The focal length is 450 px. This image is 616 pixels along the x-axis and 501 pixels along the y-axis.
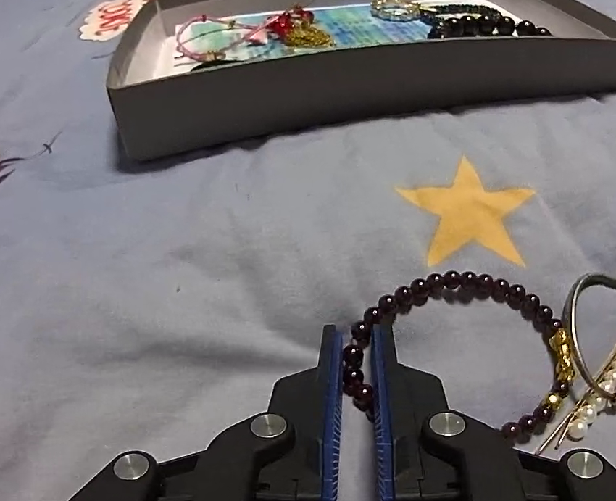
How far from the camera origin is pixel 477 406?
4.29 inches

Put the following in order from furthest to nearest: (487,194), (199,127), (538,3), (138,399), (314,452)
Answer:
(538,3) > (199,127) > (487,194) > (138,399) > (314,452)

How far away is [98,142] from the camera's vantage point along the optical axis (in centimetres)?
19.8

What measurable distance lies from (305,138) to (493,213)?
0.080 m

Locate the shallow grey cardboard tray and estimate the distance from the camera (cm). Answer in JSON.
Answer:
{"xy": [375, 92], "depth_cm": 18.0}

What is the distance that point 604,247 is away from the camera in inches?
5.38

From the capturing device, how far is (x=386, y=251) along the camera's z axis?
138mm

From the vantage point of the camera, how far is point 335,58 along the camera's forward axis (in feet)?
0.542

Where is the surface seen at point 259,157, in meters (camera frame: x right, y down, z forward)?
(-0.019, -0.036, 0.171)

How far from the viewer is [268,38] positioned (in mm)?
275

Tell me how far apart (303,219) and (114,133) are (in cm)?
12.0

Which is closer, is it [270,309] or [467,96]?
[270,309]

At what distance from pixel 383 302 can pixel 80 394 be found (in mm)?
88

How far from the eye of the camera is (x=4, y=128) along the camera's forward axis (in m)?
0.221

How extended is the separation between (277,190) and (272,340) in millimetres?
59

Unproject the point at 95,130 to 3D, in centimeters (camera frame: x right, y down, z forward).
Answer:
(-11.1, -5.9, 20.6)

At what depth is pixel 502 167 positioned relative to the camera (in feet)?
0.530

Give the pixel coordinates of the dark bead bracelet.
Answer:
[454, 284]

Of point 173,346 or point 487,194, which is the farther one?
point 487,194
